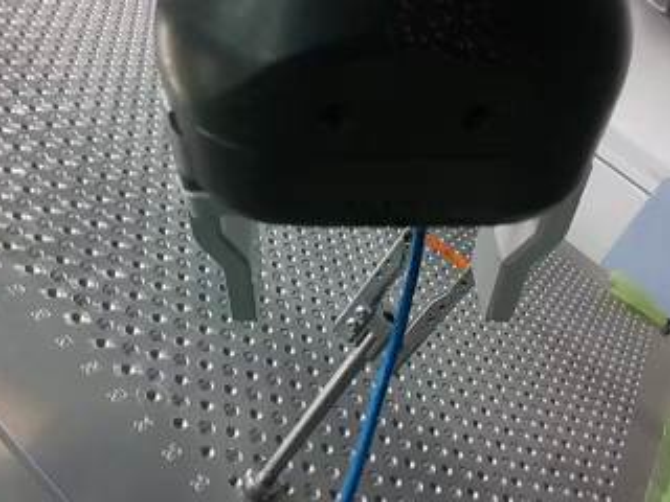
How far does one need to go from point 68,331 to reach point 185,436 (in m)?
0.082

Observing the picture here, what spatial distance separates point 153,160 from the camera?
49.4cm

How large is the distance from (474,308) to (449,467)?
20.1cm

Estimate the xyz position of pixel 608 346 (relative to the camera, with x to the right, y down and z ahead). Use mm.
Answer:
(277, 97, 650)

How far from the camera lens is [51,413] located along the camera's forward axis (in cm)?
28.6

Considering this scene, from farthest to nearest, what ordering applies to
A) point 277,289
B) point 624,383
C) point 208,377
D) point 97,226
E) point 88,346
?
point 624,383 > point 277,289 > point 97,226 > point 208,377 > point 88,346

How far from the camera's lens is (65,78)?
0.521 m

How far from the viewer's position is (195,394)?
336mm

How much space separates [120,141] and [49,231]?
0.135 meters

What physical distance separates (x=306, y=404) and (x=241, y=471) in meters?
0.068

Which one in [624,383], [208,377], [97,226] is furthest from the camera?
[624,383]

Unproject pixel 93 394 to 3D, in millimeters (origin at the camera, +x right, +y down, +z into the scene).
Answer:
(-117, 69, 304)

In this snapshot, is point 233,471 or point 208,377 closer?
point 233,471

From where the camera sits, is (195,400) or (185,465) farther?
(195,400)

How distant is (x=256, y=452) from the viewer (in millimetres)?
325

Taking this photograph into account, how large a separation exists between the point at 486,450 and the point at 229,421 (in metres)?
0.185

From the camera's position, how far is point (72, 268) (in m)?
0.361

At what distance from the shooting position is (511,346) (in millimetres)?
552

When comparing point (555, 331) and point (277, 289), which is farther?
point (555, 331)

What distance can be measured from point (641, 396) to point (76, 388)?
51.3 cm

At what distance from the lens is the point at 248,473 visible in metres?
0.309

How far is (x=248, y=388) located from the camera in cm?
35.8

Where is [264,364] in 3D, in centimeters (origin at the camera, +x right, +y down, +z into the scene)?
(-4.2, 6.9, 37.9)
